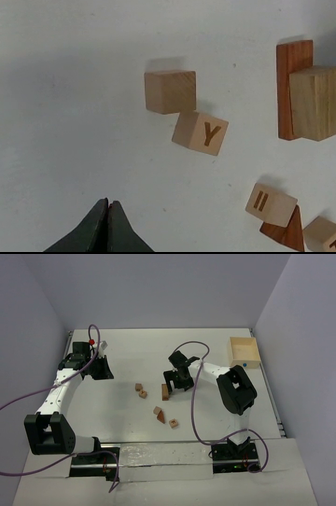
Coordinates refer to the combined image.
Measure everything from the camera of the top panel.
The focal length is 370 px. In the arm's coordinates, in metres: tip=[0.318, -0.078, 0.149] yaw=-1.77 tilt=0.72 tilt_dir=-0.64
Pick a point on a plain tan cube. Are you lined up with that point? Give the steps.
Plain tan cube: at (170, 92)
Spot straight below the gripper: (50, 144)
Offset right in the image ≈ 0.086 m
Offset up in the image ≈ 0.039 m
Image right, in the arm's axes = (cos(yaw), sin(yaw)) = (cos(-1.77), sin(-1.77)) = (-0.198, -0.980)
Image up, in the arm's axes = (-sin(yaw), cos(yaw)) = (0.980, -0.198)
Move = offset right × image right + offset up × image up = 0.086 × (-0.198, -0.980) + 0.039 × (0.980, -0.198) = (0.021, -0.092) m
Goal = tip + move = (0.318, -0.078) + (0.021, -0.092) = (0.339, -0.170) m
Length of the move = √(0.021² + (-0.092)²) = 0.094 m
Lined up (within 0.02 m)? 0.094 ≥ 0.02, so no
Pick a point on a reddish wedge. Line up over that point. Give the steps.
Reddish wedge: at (285, 231)
Spot straight below the gripper: (50, 144)
Offset right in the image ≈ 0.223 m
Offset up in the image ≈ -0.097 m
Image right, in the arm's axes = (cos(yaw), sin(yaw)) = (cos(-1.77), sin(-1.77)) = (-0.198, -0.980)
Image up, in the arm's axes = (-sin(yaw), cos(yaw)) = (0.980, -0.198)
Move = offset right × image right + offset up × image up = 0.223 × (-0.198, -0.980) + (-0.097) × (0.980, -0.198) = (-0.139, -0.199) m
Goal = tip + move = (0.318, -0.078) + (-0.139, -0.199) = (0.179, -0.277) m
Length of the move = √((-0.139)² + (-0.199)²) = 0.243 m
Lined up before moving (within 0.02 m)? 0.243 ≥ 0.02, so no
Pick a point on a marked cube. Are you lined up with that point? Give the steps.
Marked cube: at (272, 204)
Spot straight below the gripper: (50, 144)
Offset right in the image ≈ 0.202 m
Offset up in the image ≈ -0.064 m
Image right, in the arm's axes = (cos(yaw), sin(yaw)) = (cos(-1.77), sin(-1.77)) = (-0.198, -0.980)
Image up, in the arm's axes = (-sin(yaw), cos(yaw)) = (0.980, -0.198)
Move = offset right × image right + offset up × image up = 0.202 × (-0.198, -0.980) + (-0.064) × (0.980, -0.198) = (-0.103, -0.185) m
Goal = tip + move = (0.318, -0.078) + (-0.103, -0.185) = (0.215, -0.263) m
Length of the move = √((-0.103)² + (-0.185)²) = 0.212 m
Lined up (within 0.02 m)? 0.212 ≥ 0.02, so no
